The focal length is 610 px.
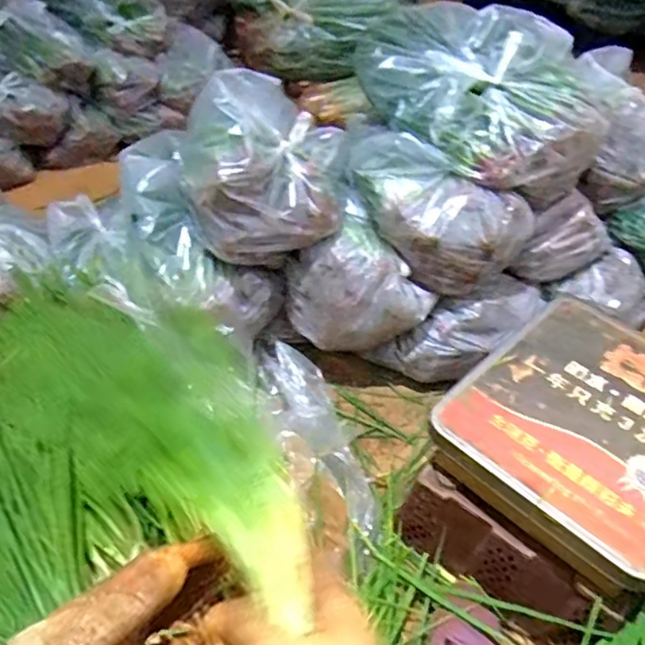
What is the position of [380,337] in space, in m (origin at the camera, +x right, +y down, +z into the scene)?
(0.096, 0.024, 1.016)

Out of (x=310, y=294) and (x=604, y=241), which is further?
(x=604, y=241)

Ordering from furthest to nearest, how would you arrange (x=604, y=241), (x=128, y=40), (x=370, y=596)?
(x=128, y=40) → (x=604, y=241) → (x=370, y=596)

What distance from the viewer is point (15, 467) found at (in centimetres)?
76.6

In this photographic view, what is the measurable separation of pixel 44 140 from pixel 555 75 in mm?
1252

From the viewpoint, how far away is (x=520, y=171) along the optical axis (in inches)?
36.51

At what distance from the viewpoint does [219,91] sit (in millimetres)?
901

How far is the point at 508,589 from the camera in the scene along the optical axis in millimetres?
780

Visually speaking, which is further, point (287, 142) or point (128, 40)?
point (128, 40)

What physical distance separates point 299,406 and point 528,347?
0.381 meters

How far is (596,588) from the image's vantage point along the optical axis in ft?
2.236

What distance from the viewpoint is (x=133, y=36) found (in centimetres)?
164.4

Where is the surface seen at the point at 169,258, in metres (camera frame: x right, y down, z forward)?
(-0.250, -0.105, 1.002)

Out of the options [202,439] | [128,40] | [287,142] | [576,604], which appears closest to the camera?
[202,439]

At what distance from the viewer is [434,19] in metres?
1.023

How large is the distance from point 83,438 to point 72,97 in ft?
3.683

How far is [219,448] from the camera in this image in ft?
1.277

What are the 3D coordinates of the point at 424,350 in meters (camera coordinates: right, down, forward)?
(0.171, 0.047, 1.025)

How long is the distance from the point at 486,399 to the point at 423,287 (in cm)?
26.7

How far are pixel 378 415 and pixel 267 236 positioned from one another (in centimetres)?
35.4

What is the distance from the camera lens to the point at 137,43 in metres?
1.651

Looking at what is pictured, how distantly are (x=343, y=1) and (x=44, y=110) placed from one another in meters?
0.849

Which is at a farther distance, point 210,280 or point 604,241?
point 604,241
